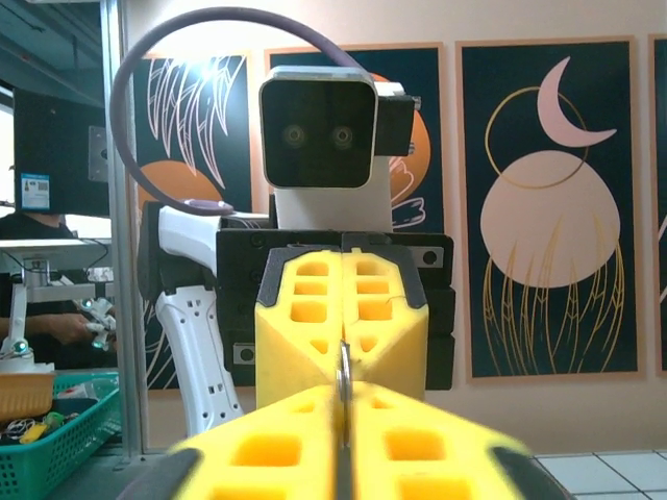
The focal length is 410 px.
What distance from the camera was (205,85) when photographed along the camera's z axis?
2.442ft

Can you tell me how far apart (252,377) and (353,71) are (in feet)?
0.443

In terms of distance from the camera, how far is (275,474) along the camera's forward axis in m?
0.058

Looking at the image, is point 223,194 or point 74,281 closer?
point 223,194

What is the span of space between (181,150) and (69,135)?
268 millimetres

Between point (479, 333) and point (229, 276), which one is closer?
point (229, 276)

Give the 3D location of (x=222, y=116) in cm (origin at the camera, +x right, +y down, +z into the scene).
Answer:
(-20.1, -25.1, 74.6)

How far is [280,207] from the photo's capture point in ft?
0.601

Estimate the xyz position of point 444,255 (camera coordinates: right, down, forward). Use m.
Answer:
(0.049, 0.001, 0.181)

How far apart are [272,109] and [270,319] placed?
8.0cm

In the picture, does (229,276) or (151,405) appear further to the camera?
(151,405)

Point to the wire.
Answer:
[343,383]

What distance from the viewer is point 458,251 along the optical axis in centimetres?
75.4

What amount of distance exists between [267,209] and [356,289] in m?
0.638

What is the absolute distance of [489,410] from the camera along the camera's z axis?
0.750 metres

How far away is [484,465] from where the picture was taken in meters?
0.059

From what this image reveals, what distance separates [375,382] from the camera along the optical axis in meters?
0.099

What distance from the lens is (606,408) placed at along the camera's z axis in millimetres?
751
